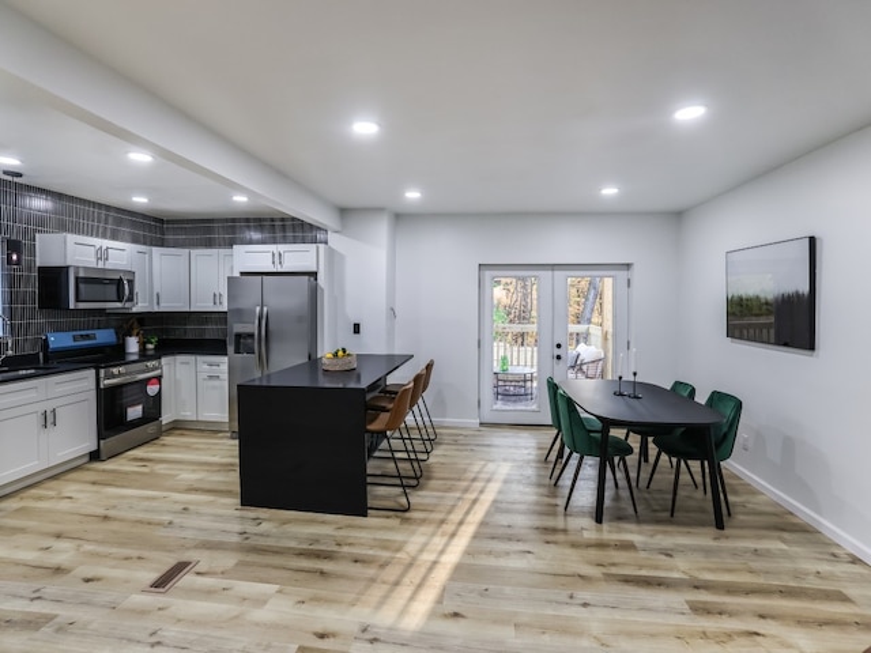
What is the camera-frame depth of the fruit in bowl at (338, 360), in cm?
389.2
